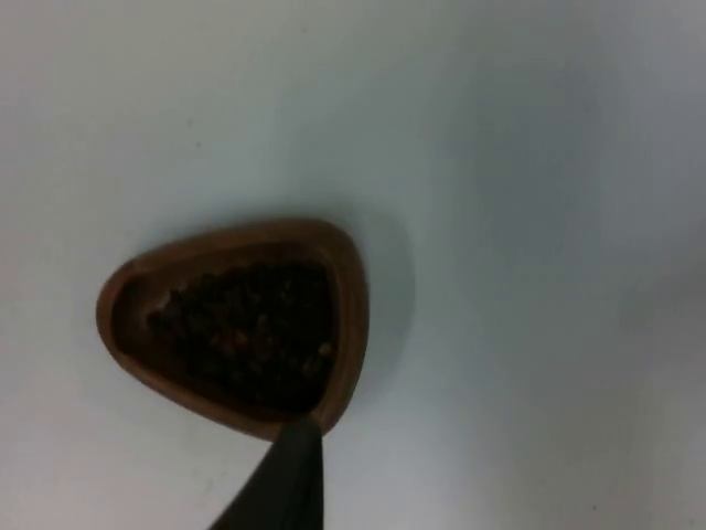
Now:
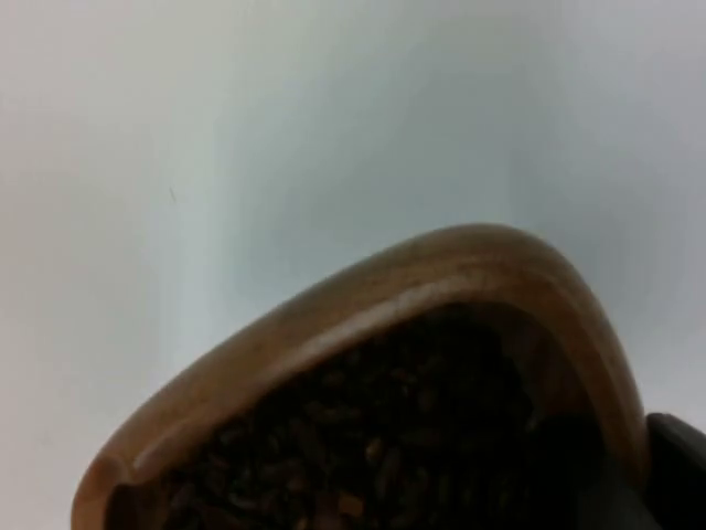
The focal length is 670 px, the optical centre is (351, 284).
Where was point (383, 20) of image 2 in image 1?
out of view
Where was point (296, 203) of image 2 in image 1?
out of view
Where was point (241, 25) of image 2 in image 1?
out of view
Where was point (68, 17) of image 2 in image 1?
out of view
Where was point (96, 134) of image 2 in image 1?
out of view
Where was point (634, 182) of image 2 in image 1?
out of view
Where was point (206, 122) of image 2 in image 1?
out of view
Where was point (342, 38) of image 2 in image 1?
out of view
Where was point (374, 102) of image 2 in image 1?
out of view
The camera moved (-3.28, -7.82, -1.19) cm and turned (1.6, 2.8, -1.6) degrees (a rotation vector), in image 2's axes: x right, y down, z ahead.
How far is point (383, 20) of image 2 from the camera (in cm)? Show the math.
In image 1: out of view, so can't triangulate
Depth ≈ 27.5 cm
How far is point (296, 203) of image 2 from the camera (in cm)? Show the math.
In image 1: out of view, so can't triangulate
Depth ≈ 27.3 cm
